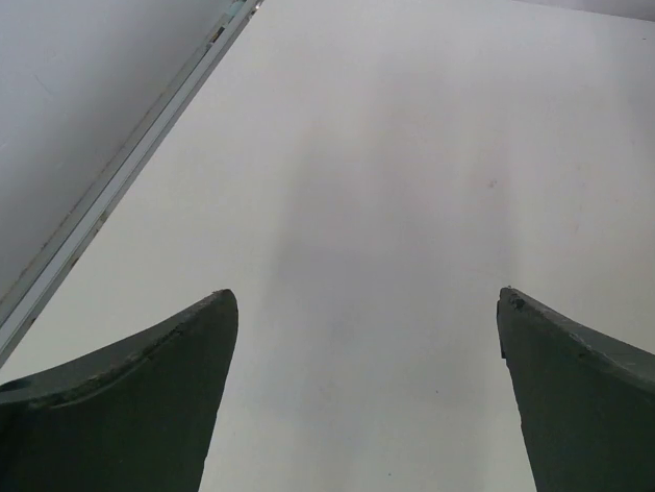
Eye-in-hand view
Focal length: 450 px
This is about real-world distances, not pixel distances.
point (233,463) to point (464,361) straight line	5.3 in
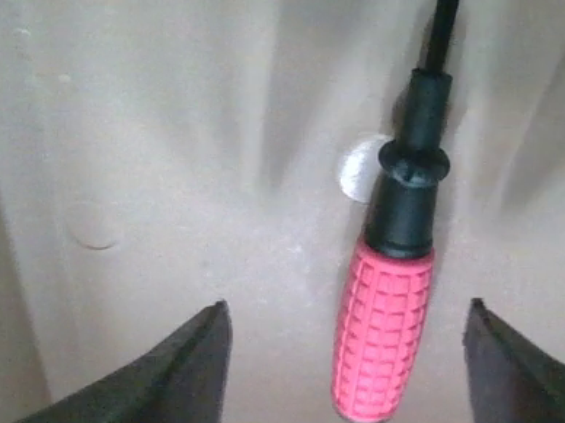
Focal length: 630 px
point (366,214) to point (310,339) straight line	1.9 in
